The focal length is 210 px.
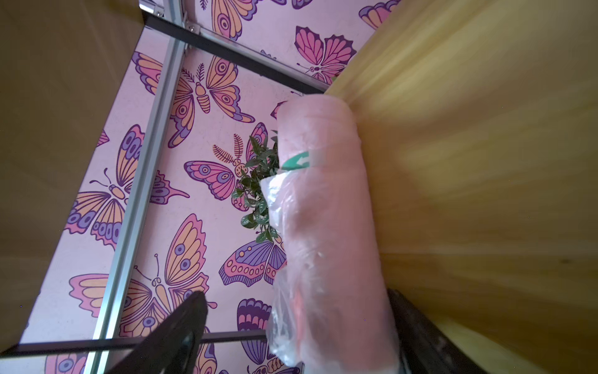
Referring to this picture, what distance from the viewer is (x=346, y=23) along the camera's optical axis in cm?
41.3

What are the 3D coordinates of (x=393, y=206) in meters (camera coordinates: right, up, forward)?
(0.052, -0.011, 0.110)

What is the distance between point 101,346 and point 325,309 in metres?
0.12

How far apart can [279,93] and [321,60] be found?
0.435 feet

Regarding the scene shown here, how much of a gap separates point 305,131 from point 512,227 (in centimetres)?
8.3

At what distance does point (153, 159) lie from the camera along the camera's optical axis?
0.42 metres

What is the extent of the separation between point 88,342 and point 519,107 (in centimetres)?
20.8

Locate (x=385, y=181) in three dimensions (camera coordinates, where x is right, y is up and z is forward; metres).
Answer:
(0.051, 0.001, 0.117)

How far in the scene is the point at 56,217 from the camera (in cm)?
10.8

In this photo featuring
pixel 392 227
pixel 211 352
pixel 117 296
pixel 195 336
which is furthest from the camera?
pixel 211 352

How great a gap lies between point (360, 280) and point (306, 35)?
0.50 metres

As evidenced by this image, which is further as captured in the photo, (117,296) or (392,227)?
(117,296)

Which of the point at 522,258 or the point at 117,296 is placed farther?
the point at 117,296

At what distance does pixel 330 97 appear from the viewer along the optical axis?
116 millimetres

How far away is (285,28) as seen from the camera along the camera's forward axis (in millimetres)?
449

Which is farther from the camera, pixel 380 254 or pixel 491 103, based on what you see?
pixel 380 254

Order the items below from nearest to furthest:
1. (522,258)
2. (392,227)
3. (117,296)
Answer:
(522,258)
(392,227)
(117,296)

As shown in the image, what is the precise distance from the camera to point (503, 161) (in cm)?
7.2

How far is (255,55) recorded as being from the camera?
52.0 cm

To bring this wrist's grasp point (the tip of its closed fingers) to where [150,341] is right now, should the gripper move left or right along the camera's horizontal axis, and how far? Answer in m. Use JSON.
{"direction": "left", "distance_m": 0.046}

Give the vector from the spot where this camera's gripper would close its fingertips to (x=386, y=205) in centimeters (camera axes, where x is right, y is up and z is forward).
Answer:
(5.0, 4.0, 1.9)

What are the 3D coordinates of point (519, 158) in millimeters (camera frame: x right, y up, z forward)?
(74, 8, 69)

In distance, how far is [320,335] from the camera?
76 mm

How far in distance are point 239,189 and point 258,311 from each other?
1.060 feet

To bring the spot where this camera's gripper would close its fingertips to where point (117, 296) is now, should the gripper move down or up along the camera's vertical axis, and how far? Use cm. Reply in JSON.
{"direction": "down", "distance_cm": 14.2}

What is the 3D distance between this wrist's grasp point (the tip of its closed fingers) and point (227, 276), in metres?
0.44

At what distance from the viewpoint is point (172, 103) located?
1.488 ft
